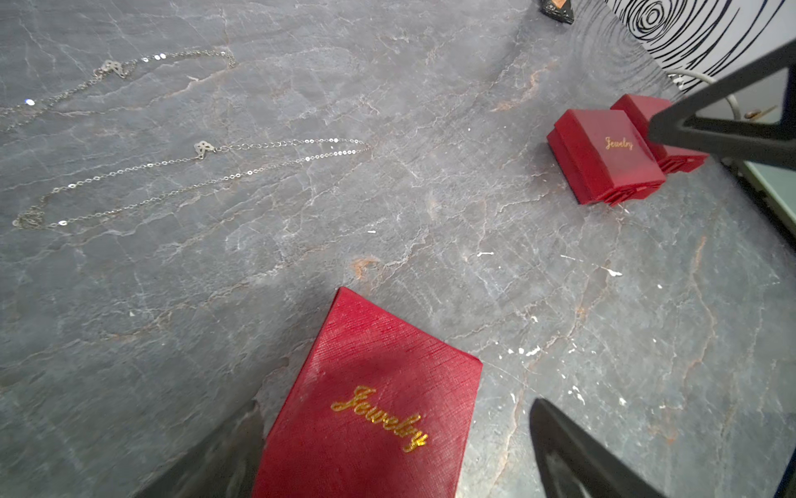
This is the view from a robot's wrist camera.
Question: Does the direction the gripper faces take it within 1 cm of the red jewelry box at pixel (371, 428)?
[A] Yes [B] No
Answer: B

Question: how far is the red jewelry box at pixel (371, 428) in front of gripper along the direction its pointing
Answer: 1.4 cm

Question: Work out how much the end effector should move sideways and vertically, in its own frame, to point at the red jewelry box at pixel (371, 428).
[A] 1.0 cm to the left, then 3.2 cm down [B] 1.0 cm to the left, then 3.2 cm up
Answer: A

